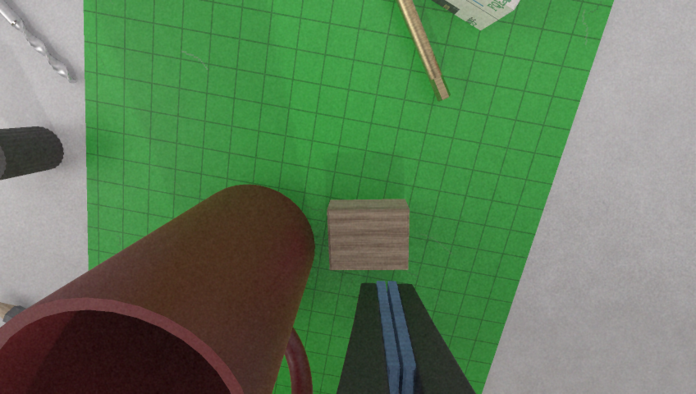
The estimated depth of the cap at pixel column 28, row 151 from the camera is 0.163 metres.
In the gripper's forward direction, the gap from the tips to the spot at column 640, row 79 measures 0.084 metres.
Measured sideways from the fingers, the position of the cap at pixel column 28, row 151 is 0.159 metres left.
To line up with the drill bit at pixel column 34, row 40, the gripper must shift left.
Straight-line range from the fingertips to the block at pixel column 368, row 234: 0.067 metres.
The separation between the fingertips and the mug at pixel column 185, row 289 measures 0.052 metres.
Measured at the fingertips, my distance to the spot at column 314, row 377 is 0.141 metres.
On the wrist cam picture, the cap at pixel column 28, row 151 is away from where the fingers aim, vertically, by 0.030 metres up.
